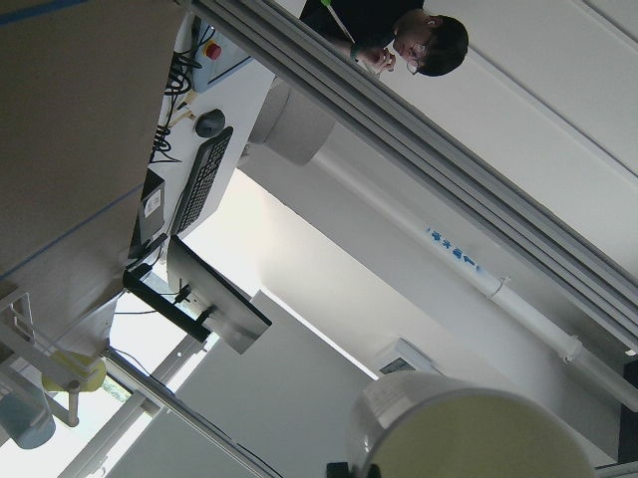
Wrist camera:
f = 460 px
> is the mouse down or up from the monitor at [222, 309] in the photo? one word answer
up
> In the camera's frame, what displacement brings the keyboard at [211, 151] to where the monitor at [222, 309] is? Give left/right, up/down and forward/back. I need it in inches. Use signs: + is left and up and forward.
[-2.0, -16.8, -3.9]
> From this view, does the mouse appear narrower than 4 inches?
yes
> Right or left? Which way must the mouse be moved for it to appear horizontally centred in the photo?
right
